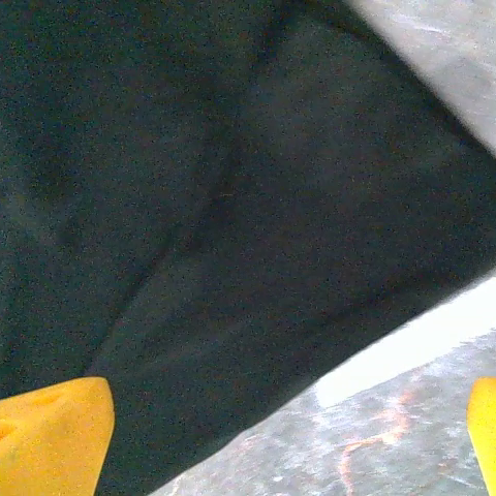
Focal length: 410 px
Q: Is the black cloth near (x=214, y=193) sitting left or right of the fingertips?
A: Left.
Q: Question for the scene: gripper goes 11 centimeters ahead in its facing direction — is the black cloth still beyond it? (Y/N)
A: Y.
